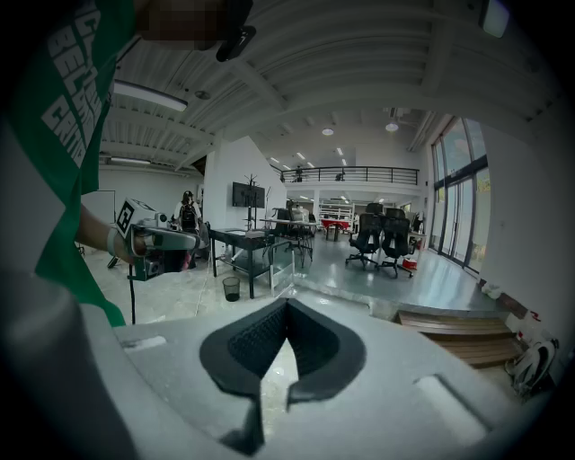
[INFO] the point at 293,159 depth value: 805 centimetres.
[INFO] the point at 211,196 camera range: 259 centimetres.
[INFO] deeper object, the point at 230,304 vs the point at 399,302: The point at 230,304.
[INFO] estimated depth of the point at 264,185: 469 centimetres.
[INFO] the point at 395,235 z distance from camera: 188 centimetres.
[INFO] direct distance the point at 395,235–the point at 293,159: 785 centimetres.
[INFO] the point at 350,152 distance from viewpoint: 642 centimetres.
